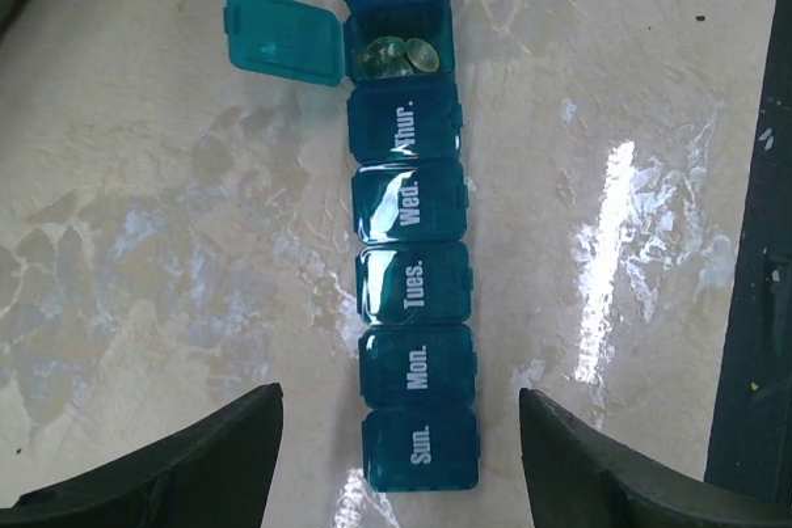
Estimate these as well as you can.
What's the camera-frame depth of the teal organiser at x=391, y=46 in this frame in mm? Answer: 193 millimeters
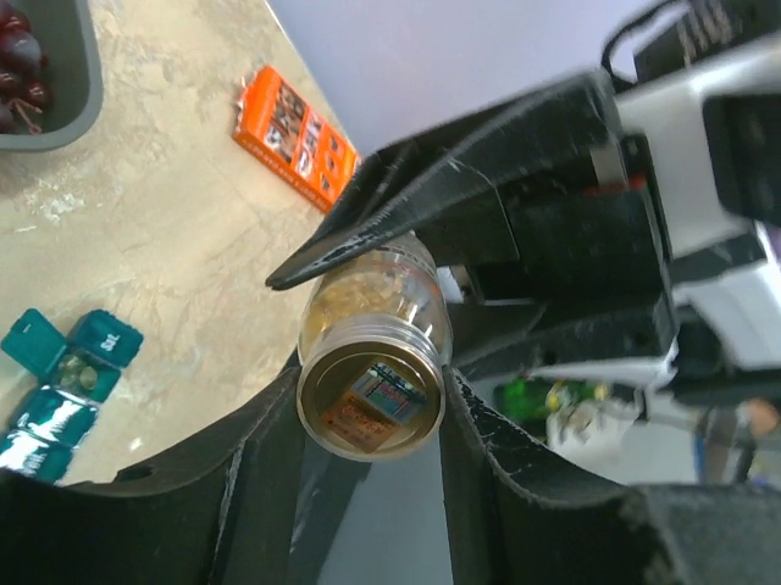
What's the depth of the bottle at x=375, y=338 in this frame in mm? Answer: 120 millimeters
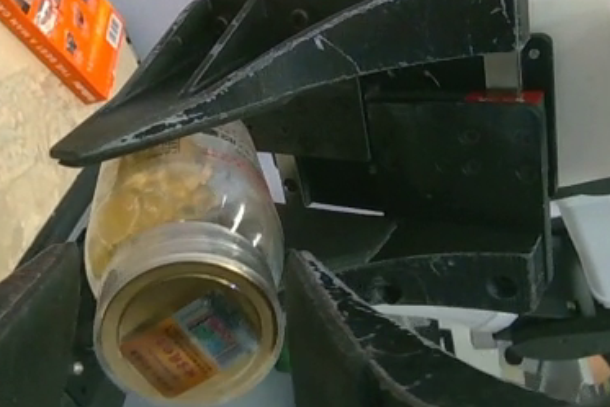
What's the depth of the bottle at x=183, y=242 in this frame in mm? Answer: 131 millimeters
